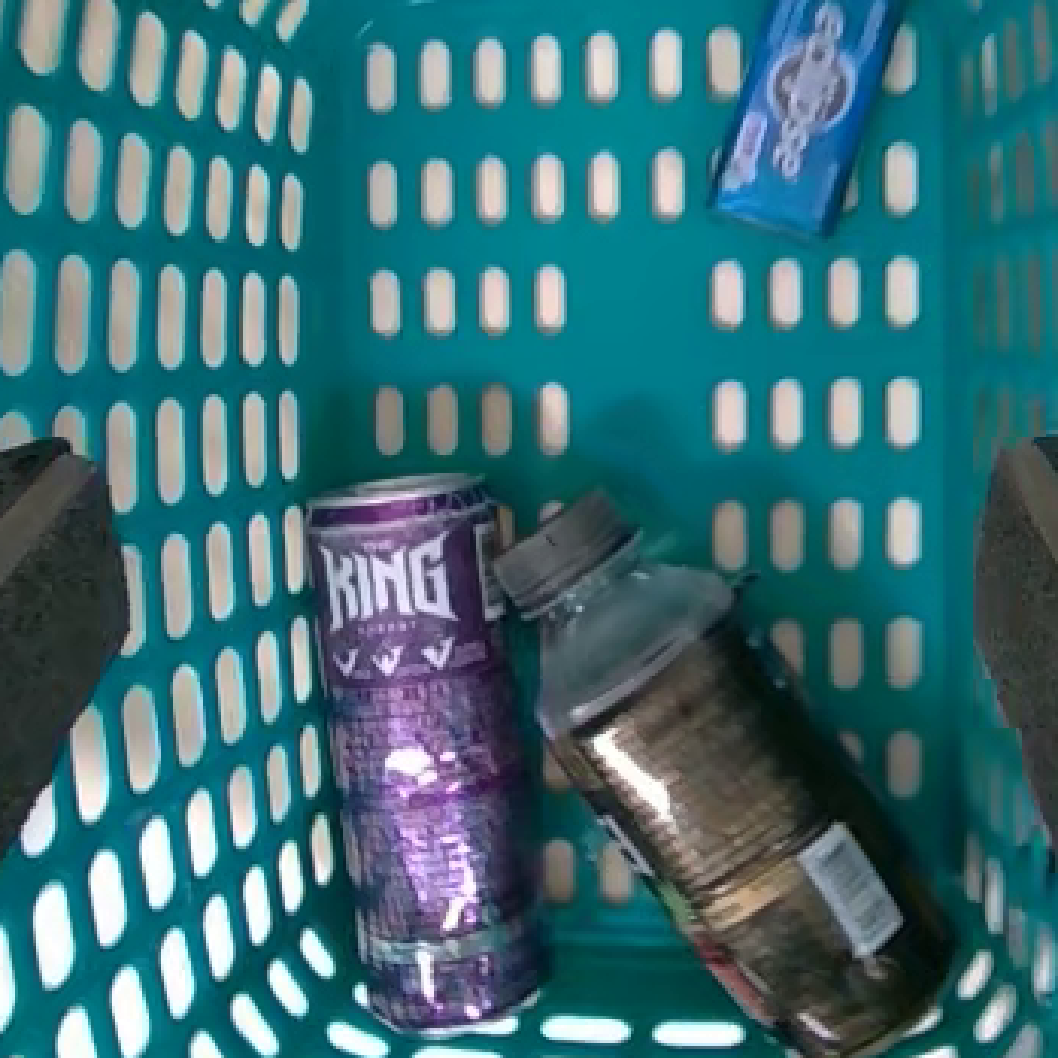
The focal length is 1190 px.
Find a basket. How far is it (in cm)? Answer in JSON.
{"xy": [219, 83], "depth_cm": 31.9}
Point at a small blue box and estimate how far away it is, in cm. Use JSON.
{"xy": [826, 40], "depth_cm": 34.7}
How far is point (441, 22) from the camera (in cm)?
38.1
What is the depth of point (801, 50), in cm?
34.8
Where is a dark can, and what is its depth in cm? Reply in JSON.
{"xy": [428, 735], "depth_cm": 32.9}
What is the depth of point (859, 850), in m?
0.31
